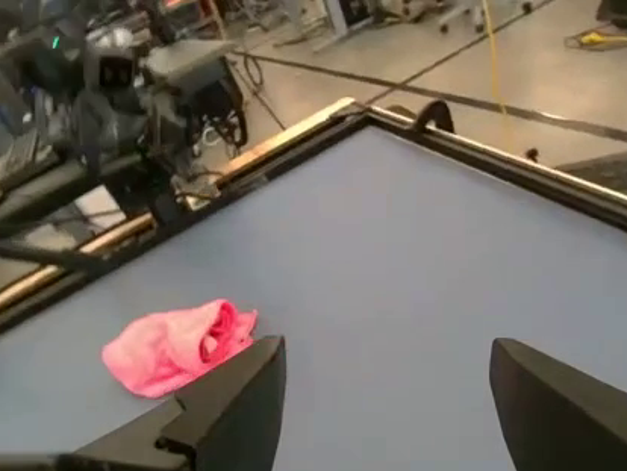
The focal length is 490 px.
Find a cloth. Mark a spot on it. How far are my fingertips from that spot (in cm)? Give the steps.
Where the fingertips would meet: at (386, 358), depth: about 10.9 cm
Cloth: at (174, 343), depth: about 49.6 cm
Forward = object depth - fingertip depth = 49.6 - 10.9 = 38.7 cm
Right of the fingertips: about -17.7 cm
Down from the fingertips: about 5.1 cm
Distance = sqrt(forward^2 + right^2 + down^2) = sqrt(38.7^2 + (-17.7)^2 + 5.1^2) = 42.9 cm
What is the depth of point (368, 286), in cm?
51.0
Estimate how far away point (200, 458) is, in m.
0.059
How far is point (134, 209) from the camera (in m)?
0.773
